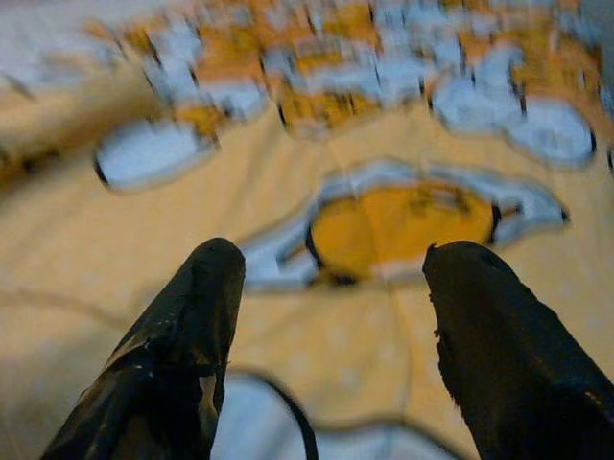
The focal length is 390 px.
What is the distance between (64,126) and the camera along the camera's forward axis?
1.267ft

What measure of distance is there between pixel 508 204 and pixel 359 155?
0.147 metres

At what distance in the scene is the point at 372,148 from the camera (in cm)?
40.8

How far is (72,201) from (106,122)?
97 millimetres

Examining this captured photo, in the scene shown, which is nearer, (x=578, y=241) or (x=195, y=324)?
(x=195, y=324)

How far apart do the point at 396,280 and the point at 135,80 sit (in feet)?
1.228

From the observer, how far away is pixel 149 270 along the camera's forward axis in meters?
0.311

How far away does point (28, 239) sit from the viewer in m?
0.354

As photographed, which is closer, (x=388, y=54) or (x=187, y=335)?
(x=187, y=335)

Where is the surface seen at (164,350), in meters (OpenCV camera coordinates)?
(-0.022, 0.019, 0.060)

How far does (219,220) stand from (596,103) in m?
0.494

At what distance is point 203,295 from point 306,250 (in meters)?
0.232

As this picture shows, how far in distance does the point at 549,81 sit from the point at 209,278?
0.597m

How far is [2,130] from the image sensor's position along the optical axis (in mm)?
371

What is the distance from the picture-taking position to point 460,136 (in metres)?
0.415

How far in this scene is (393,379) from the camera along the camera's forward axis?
0.761ft

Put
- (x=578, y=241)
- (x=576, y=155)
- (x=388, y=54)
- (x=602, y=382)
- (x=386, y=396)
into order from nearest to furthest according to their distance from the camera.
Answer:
(x=602, y=382) → (x=386, y=396) → (x=578, y=241) → (x=576, y=155) → (x=388, y=54)

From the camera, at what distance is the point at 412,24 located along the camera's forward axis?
2.485 ft

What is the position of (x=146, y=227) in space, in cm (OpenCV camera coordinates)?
(-14.4, 0.2, 34.8)

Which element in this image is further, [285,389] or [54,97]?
[54,97]

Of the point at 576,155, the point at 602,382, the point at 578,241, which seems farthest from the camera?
the point at 576,155

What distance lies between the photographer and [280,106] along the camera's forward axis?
493 mm

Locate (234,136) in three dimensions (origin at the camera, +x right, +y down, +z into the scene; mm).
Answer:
(-83, -103, 445)
